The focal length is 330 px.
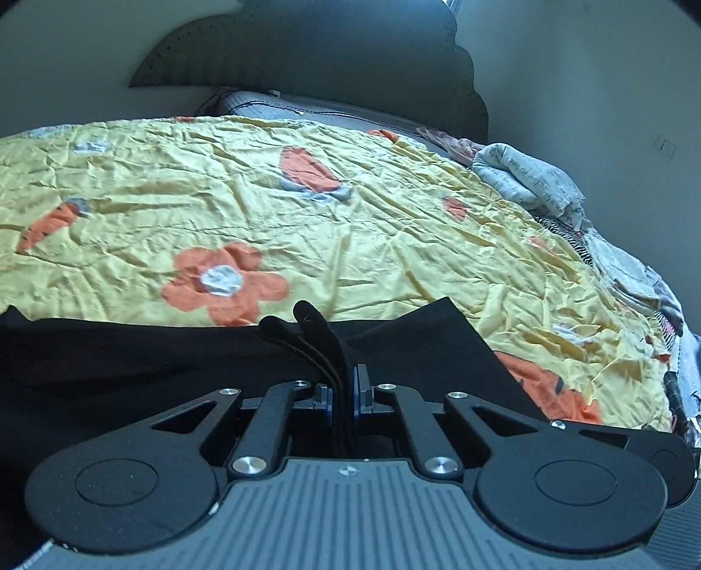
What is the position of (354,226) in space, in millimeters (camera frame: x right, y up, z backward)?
(9, 79, -376)

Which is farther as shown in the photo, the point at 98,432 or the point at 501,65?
the point at 501,65

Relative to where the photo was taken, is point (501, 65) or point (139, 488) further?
point (501, 65)

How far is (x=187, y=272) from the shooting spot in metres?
0.24

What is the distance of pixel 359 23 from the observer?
1.11 m

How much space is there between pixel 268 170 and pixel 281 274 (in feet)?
0.68

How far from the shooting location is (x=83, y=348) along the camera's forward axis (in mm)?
147

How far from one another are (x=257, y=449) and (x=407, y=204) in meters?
0.46

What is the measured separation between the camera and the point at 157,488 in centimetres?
4.8

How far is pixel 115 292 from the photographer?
20.0 cm

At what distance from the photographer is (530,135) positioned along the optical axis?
1728mm

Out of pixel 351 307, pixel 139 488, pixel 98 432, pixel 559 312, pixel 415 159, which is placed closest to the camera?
pixel 139 488

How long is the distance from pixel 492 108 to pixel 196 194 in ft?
7.32

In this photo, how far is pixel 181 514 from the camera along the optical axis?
0.142 ft

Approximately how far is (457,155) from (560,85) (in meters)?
1.26

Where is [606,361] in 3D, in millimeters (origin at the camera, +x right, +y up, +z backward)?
(349, -90, -332)

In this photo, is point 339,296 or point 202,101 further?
point 202,101

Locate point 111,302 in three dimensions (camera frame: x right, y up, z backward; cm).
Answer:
(-17.1, -0.6, -19.3)

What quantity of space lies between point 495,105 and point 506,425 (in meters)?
2.40

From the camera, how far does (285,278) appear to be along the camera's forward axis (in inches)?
10.61

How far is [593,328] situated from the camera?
38.0 centimetres

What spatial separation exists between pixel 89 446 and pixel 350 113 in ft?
4.97

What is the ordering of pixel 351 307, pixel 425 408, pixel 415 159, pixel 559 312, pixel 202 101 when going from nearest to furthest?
pixel 425 408 → pixel 351 307 → pixel 559 312 → pixel 415 159 → pixel 202 101
